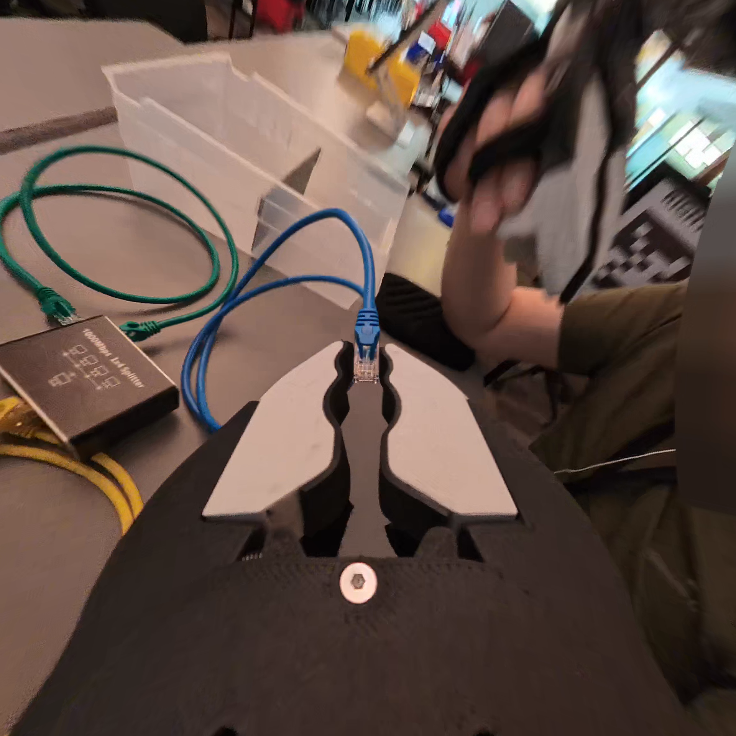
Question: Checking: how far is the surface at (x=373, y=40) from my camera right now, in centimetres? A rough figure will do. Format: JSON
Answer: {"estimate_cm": 122}

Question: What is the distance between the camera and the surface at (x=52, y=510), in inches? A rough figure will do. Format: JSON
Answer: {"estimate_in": 7}

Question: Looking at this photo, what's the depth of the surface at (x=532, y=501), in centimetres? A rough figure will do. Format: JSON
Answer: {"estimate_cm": 7}

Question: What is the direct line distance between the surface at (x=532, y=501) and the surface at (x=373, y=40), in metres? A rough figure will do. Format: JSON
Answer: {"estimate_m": 1.75}

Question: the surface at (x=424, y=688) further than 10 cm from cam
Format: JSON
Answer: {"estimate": false}

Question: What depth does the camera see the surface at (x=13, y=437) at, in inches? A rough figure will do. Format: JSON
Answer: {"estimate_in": 7}

